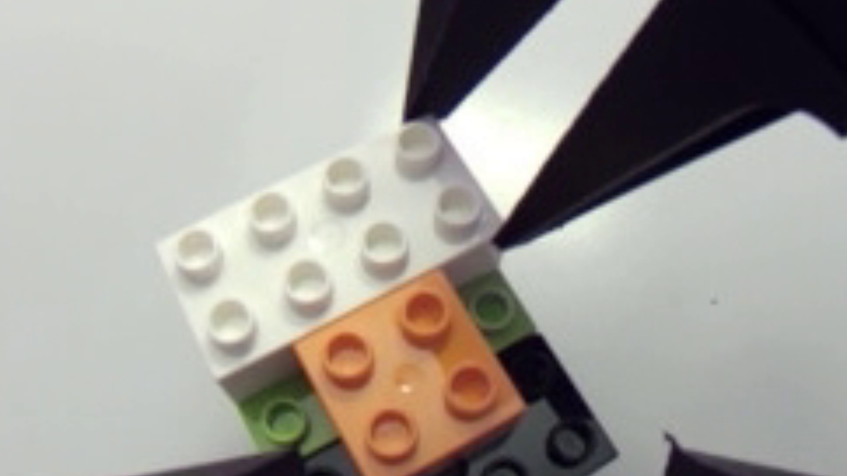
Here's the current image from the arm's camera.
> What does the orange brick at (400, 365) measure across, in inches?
Around 1.2 inches
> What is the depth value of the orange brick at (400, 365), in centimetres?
Around 14.0 centimetres
